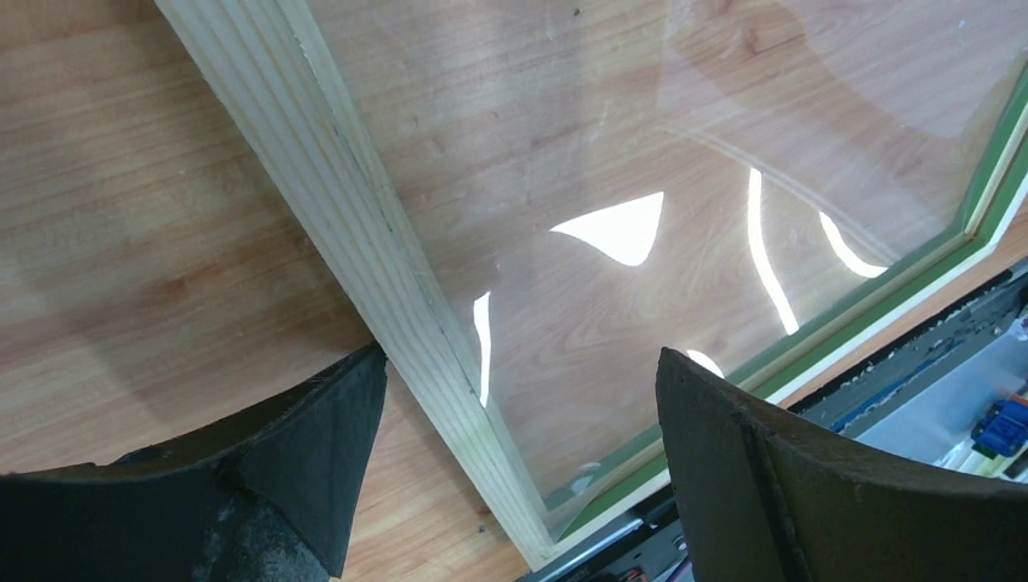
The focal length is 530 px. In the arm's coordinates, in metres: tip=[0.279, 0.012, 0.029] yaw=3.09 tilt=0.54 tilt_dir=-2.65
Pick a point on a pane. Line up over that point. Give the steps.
Pane: pixel (673, 164)
Where the gripper would land: (485, 312)
Offset right in the image: about 0.067 m
Offset up in the image: about 0.038 m
Image right, in the arm's axes = (cos(yaw), sin(yaw)) = (cos(3.09), sin(3.09)) = (-0.999, 0.052)
Image up, in the arm's axes = (-sin(yaw), cos(yaw)) = (-0.052, -0.999)
Move = offset right * image right + offset up * image up = 0.067 * (-0.999, 0.052) + 0.038 * (-0.052, -0.999) = (-0.069, -0.034) m
New position = tip + move = (0.279, 0.012) + (-0.069, -0.034) = (0.210, -0.022) m
Distance to move = sqrt((-0.069)^2 + (-0.034)^2) = 0.077 m
Lined up already (within 0.02 m)? 0.077 >= 0.02, so no
